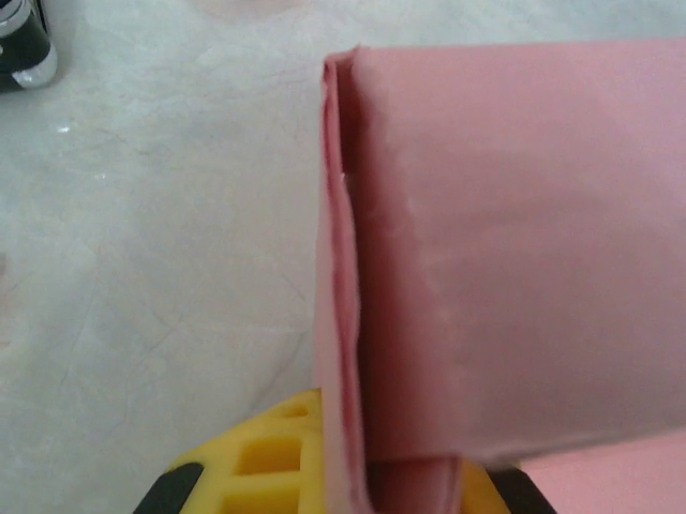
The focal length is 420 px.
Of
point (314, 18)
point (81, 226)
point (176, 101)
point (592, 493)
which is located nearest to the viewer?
point (592, 493)

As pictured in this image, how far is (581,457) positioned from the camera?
0.425ft

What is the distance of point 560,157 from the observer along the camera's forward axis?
0.15m

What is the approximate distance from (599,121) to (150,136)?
0.18 meters

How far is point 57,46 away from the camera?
0.18 metres

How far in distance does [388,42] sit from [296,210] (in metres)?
0.10

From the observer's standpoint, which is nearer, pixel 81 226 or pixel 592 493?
pixel 592 493

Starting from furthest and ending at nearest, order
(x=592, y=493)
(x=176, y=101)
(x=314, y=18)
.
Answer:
1. (x=314, y=18)
2. (x=176, y=101)
3. (x=592, y=493)

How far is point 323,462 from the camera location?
0.207ft

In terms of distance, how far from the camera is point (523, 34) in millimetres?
212

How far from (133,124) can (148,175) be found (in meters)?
0.03

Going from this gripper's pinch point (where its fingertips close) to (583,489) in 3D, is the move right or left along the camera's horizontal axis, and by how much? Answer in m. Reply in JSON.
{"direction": "right", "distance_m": 0.075}

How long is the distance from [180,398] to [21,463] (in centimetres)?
4.8

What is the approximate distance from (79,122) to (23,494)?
0.13 metres

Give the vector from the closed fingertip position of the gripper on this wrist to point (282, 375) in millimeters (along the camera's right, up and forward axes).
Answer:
(-19, -4, 49)

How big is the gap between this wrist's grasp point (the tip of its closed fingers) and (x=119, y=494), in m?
0.08

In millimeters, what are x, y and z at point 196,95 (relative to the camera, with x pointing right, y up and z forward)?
(-59, 69, 177)

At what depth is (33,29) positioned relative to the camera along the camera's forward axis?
148 millimetres

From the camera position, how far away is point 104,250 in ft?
0.49

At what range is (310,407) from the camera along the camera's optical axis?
82mm

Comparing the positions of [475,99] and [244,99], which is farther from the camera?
[244,99]

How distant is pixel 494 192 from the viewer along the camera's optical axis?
13.9 centimetres

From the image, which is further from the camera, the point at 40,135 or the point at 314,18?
the point at 314,18

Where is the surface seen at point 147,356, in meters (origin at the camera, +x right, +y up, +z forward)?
(-0.063, -0.032, 0.139)

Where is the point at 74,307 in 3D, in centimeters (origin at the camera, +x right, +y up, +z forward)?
(-8.9, -1.7, 14.2)

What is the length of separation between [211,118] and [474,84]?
0.348ft

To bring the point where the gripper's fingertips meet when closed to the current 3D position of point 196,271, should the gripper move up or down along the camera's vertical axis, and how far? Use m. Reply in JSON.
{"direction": "up", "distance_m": 0.030}
